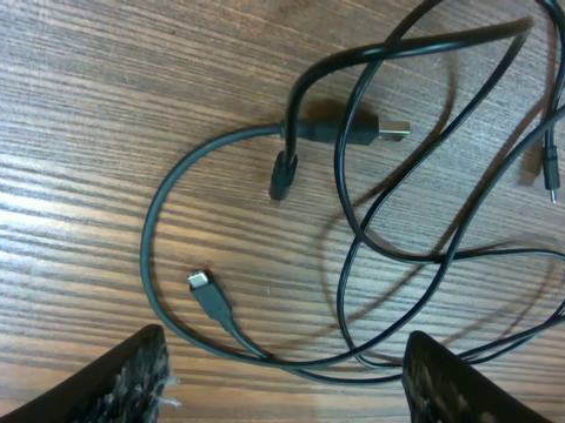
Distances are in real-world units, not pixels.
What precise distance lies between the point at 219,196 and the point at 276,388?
0.137m

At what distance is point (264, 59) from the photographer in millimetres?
137

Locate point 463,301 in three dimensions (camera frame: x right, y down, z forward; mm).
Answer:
(109, 54, 227)

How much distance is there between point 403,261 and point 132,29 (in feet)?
0.519

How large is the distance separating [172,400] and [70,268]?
4.12 inches

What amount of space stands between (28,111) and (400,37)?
13.5cm

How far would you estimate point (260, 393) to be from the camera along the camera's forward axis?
0.761ft

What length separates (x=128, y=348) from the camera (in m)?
0.078

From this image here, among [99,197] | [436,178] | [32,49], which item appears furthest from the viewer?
[436,178]

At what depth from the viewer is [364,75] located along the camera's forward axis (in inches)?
5.67

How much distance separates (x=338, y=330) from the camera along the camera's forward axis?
8.55 inches

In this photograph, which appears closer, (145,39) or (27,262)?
(145,39)

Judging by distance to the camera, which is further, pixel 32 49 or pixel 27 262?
pixel 27 262

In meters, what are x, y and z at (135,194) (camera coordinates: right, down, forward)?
(-0.058, -0.007, 0.153)

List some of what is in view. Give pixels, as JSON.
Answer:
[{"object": "cables", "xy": [343, 127]}]

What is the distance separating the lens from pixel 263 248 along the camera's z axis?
179mm

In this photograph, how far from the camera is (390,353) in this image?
0.779 feet

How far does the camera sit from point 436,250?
202 mm
